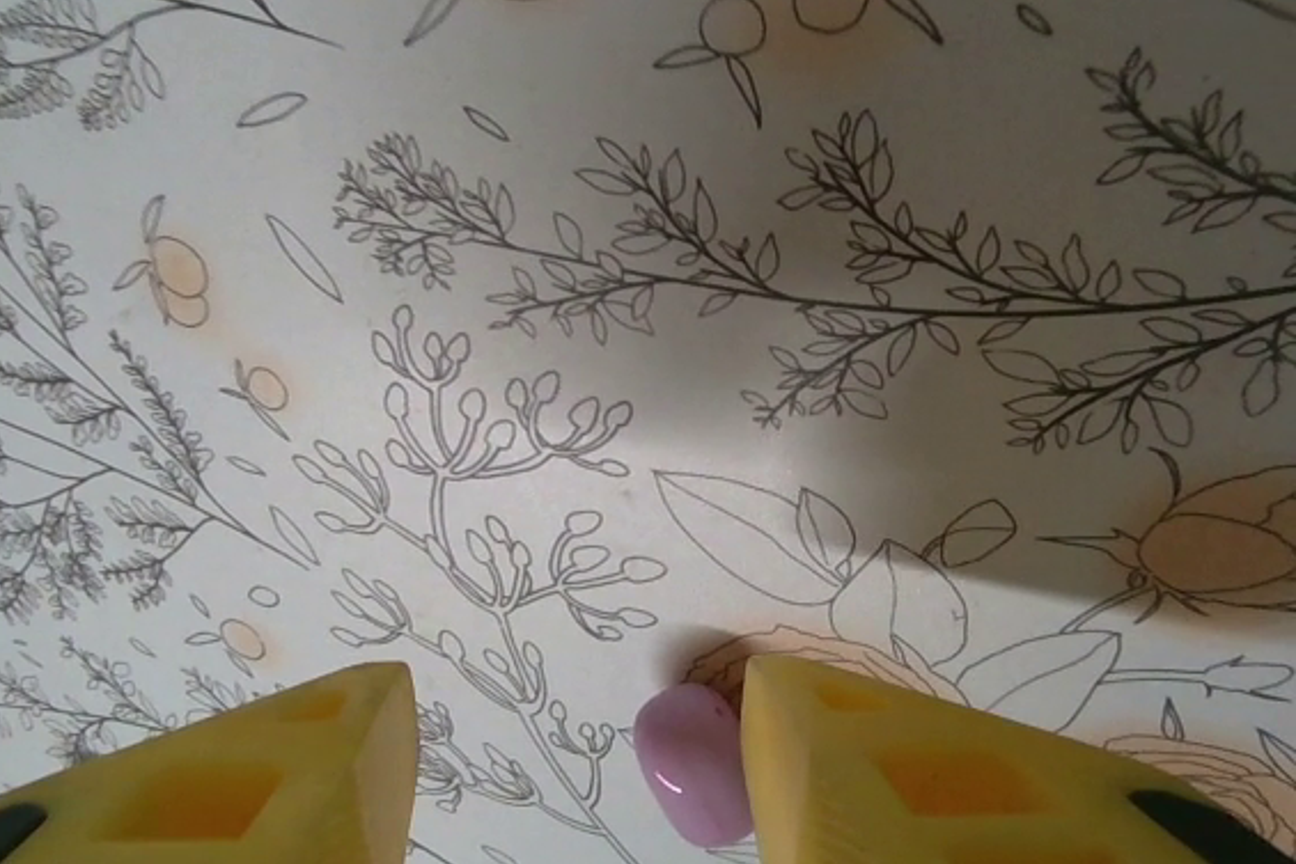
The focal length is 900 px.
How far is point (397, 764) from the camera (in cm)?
8.5
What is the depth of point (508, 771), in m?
0.14
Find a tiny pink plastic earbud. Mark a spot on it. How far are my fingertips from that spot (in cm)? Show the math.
Where the fingertips would meet: at (580, 700), depth ≈ 9.3 cm
Tiny pink plastic earbud: at (693, 764), depth ≈ 11.3 cm
Forward = object depth - fingertip depth = 11.3 - 9.3 = 2.0 cm
Right of the fingertips ≈ 1.5 cm
Down from the fingertips ≈ 1.6 cm
Total distance = √(forward² + right² + down²) = √(2.0² + 1.5² + 1.6²) = 3.0 cm
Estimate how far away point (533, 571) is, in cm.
12.3
